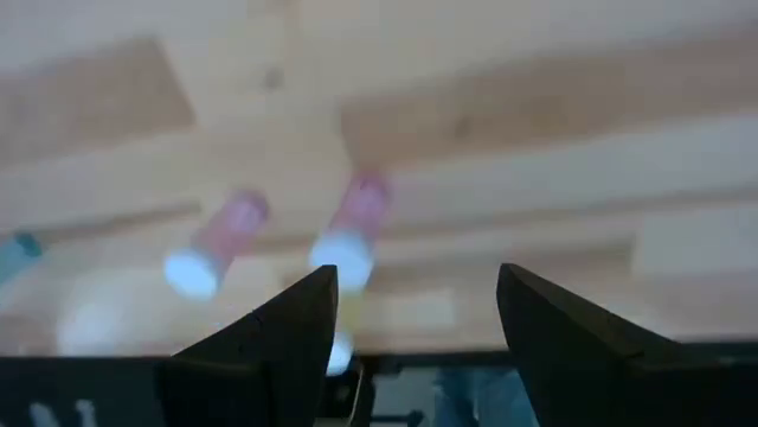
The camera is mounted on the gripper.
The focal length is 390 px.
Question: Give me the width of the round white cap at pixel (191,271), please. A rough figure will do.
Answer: Around 1 in across.

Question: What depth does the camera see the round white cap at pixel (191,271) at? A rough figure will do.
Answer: It's 7 in away.

